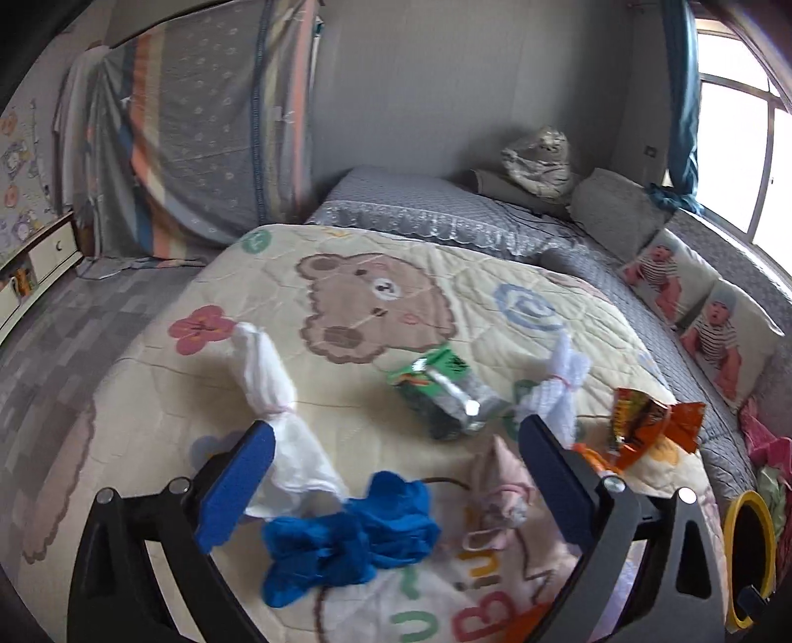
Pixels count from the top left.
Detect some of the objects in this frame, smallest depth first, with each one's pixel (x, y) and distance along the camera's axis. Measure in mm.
blue cloth: [392, 527]; 142 mm
white cloth: [301, 480]; 146 mm
pink cloth: [502, 485]; 179 mm
white cloth: [552, 399]; 235 mm
green snack bag: [439, 385]; 243 mm
gray pillow: [614, 209]; 1348 mm
gray pillow: [489, 184]; 1640 mm

